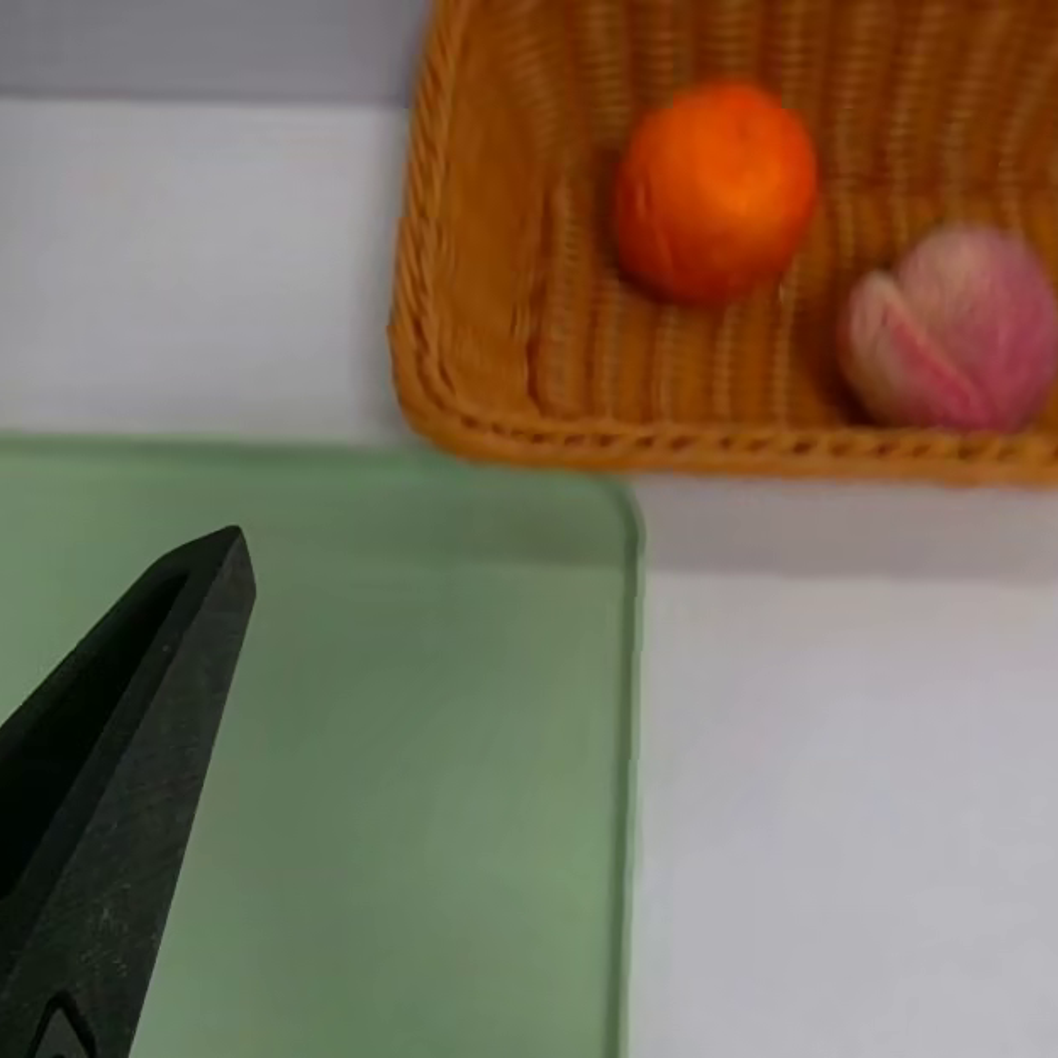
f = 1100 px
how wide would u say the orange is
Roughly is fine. Roughly 71 mm.
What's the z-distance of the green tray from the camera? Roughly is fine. Roughly 378 mm.
